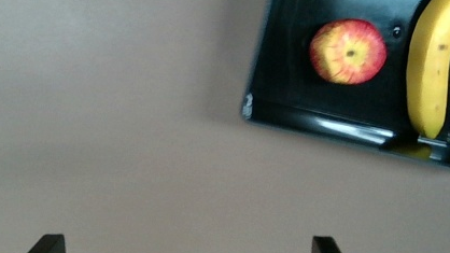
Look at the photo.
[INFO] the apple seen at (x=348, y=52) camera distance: 41.5 centimetres.
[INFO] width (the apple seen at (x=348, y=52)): 7.4 centimetres.
